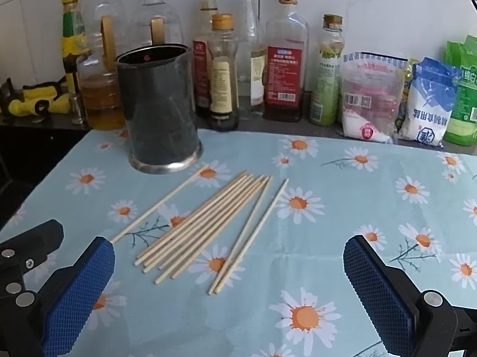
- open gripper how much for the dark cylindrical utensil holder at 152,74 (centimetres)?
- 9.5 centimetres
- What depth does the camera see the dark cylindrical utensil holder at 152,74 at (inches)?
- 12.9 inches
